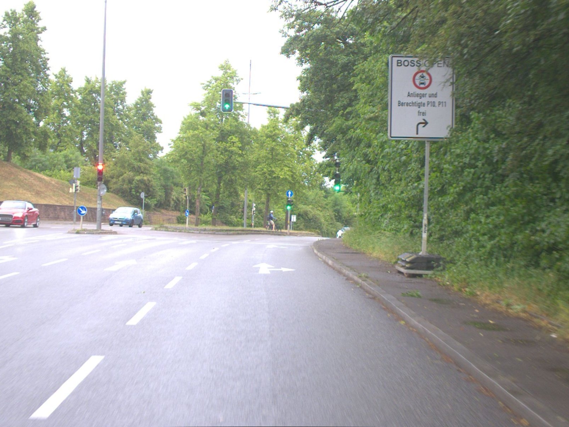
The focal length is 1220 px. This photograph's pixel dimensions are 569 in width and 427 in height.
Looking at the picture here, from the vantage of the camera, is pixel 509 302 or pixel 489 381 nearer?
pixel 489 381

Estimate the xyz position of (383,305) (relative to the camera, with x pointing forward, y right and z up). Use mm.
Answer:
(16992, 1381, -1265)

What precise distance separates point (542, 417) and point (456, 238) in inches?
647

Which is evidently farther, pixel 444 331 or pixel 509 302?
pixel 509 302

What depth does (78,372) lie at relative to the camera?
33.3 ft

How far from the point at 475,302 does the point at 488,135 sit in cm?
449

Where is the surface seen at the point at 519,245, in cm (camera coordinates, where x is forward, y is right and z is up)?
(1993, 383, -52)

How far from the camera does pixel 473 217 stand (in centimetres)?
2280

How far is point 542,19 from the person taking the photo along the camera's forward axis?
13.4m

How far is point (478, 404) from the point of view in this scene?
884cm

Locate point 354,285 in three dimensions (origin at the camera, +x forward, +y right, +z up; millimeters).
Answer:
(20681, 1192, -1205)

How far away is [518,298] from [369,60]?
2874 cm

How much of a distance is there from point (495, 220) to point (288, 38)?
27.3 meters

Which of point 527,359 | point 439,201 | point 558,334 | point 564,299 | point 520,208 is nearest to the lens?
point 527,359

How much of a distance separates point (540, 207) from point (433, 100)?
5.95 metres

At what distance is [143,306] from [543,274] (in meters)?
5.26

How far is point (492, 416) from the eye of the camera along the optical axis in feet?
27.5

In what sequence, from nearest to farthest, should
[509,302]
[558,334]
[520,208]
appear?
[558,334]
[509,302]
[520,208]

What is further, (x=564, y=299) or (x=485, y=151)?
(x=485, y=151)

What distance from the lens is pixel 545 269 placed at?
51.1 feet

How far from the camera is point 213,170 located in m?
78.5

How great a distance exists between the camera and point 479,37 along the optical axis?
1490cm

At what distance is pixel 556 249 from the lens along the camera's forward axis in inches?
706
